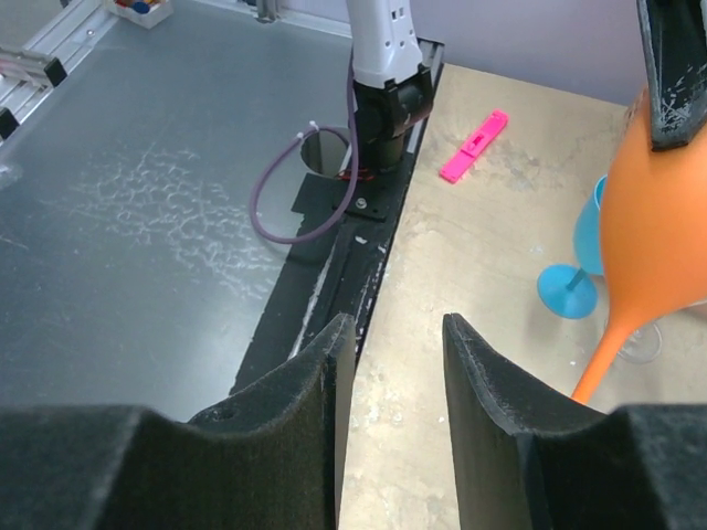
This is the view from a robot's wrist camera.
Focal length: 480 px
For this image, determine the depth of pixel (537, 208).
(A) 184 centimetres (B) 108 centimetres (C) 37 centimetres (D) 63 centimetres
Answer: (D) 63 centimetres
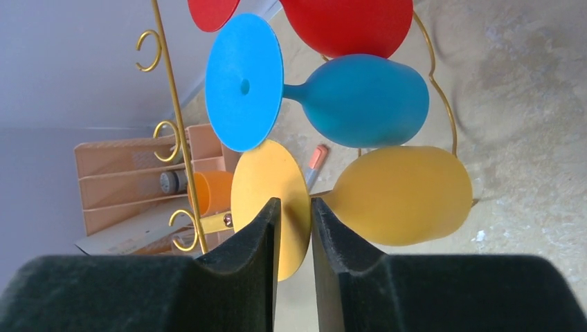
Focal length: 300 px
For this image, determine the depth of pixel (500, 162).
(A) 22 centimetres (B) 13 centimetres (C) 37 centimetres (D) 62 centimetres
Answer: (C) 37 centimetres
